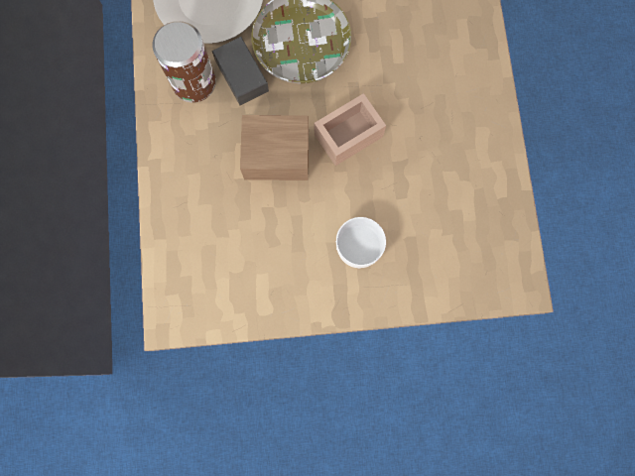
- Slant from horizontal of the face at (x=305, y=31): 0 degrees
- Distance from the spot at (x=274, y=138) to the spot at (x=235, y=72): 13 centimeters
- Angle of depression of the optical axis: 78 degrees
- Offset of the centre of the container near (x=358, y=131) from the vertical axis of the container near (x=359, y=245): 17 centimeters
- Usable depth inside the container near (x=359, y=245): 3 centimeters
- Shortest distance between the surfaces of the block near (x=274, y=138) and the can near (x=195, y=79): 7 centimeters
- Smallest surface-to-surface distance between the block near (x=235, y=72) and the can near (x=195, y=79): 1 centimeter
